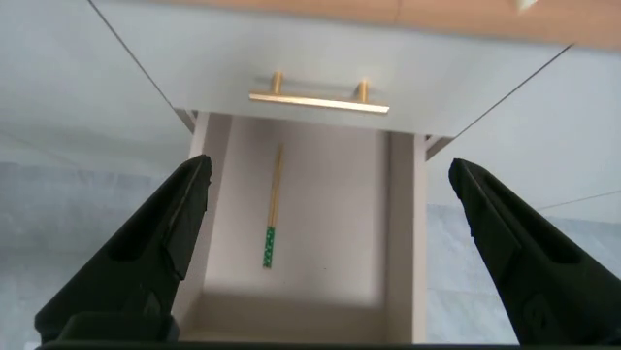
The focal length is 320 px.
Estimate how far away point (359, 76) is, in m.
0.35
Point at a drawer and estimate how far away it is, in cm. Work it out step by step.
Position in the image: (210, 52)
Edges: (130, 50), (508, 93)
Size in the image = √((508 - 130)² + (93 - 50)²) = 380 px
True size ≈ 41.6 cm
Depth = focal length × true size / size in the image = 320 × 41.6 / 380 = 35.0 cm
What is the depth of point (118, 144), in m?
0.64
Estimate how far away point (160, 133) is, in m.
0.55
